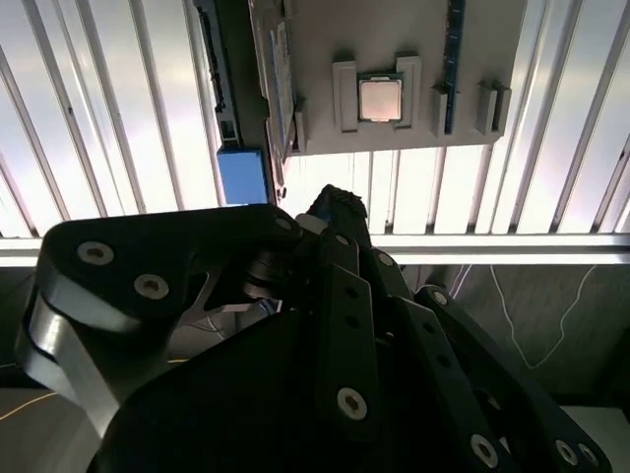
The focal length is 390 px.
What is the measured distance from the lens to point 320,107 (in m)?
0.312

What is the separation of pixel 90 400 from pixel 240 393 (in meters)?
0.029

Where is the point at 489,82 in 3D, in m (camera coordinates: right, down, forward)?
(0.136, -0.118, 0.300)

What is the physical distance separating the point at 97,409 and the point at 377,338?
0.061 m

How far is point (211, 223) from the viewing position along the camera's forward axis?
9.7cm

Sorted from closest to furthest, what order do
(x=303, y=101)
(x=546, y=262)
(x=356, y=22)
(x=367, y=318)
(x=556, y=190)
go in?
1. (x=367, y=318)
2. (x=356, y=22)
3. (x=303, y=101)
4. (x=556, y=190)
5. (x=546, y=262)

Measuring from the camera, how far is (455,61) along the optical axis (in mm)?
272

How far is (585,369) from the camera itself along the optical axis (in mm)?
1668

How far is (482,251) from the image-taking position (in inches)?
15.39

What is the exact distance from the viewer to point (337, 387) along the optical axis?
6.6cm

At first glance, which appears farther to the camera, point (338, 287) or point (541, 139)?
point (541, 139)

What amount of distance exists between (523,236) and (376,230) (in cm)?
14.4

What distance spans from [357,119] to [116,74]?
19.8 centimetres

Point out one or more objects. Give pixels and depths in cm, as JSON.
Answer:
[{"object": "small square silver chip", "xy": [379, 98], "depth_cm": 29.9}]

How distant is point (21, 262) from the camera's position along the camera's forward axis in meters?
0.413

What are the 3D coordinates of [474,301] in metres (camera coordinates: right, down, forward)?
(0.622, 0.255, 1.497)

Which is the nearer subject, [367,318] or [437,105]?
[367,318]

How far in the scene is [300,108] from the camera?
0.292 meters
